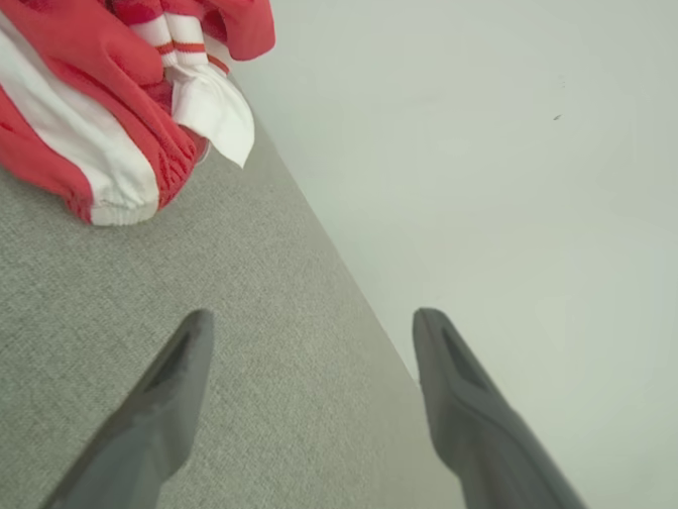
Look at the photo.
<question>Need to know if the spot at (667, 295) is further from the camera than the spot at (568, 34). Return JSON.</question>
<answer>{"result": true}</answer>
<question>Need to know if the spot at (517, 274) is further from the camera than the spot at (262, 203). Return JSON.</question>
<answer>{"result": true}</answer>
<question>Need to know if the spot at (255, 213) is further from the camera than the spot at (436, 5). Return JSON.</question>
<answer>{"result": false}</answer>
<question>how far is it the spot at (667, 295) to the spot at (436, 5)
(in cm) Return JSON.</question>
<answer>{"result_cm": 45.2}</answer>
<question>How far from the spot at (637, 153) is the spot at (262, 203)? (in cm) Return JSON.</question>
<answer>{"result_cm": 45.6}</answer>
